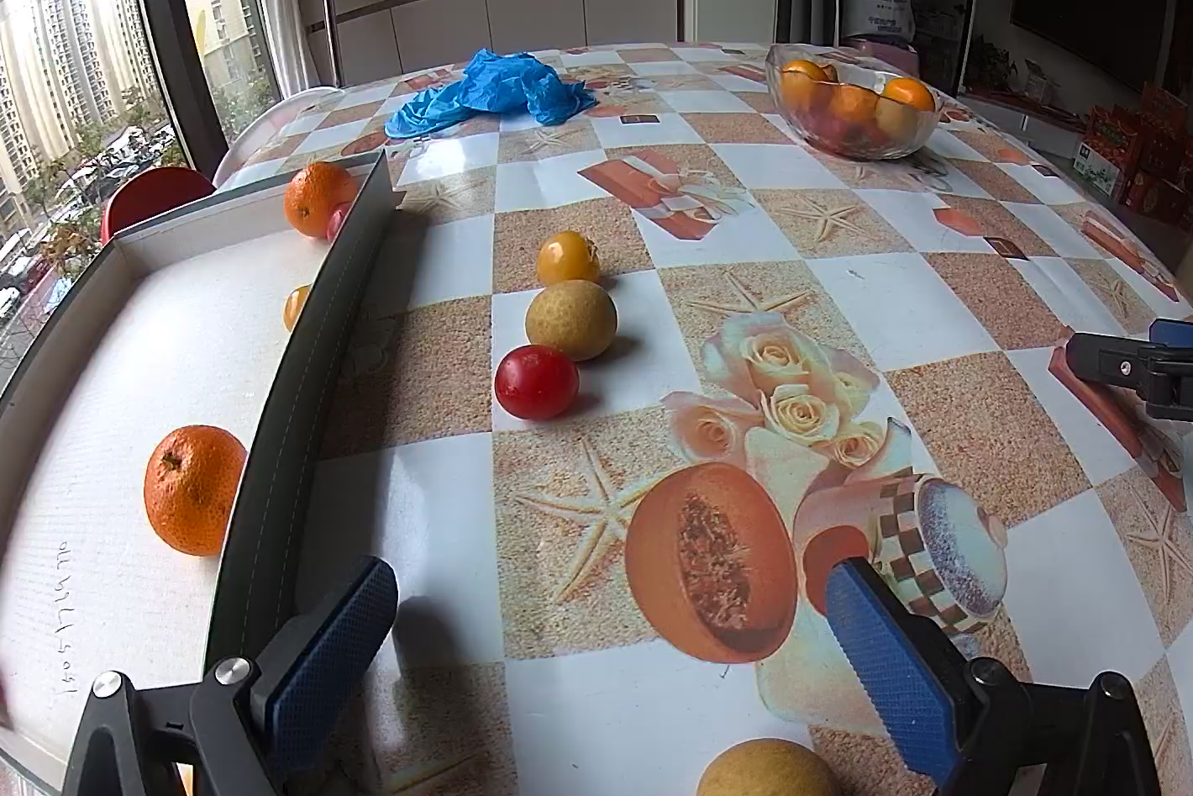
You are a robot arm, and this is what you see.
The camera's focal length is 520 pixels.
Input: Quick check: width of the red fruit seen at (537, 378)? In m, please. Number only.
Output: 0.023
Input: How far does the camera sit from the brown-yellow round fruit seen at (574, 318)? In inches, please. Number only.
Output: 5.8
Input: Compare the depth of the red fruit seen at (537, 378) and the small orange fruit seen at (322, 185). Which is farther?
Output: small orange fruit
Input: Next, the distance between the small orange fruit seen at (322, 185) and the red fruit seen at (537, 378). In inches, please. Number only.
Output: 6.6
